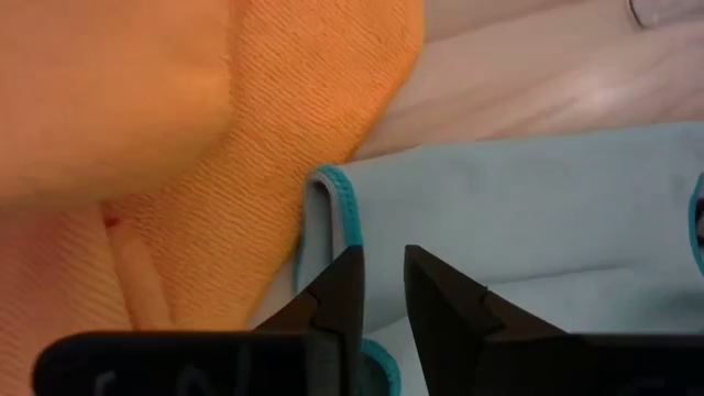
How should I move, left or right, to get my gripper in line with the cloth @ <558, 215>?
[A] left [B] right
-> B
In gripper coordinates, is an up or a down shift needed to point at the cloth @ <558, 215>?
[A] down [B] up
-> A
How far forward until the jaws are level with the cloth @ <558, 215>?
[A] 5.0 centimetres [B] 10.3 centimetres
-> B
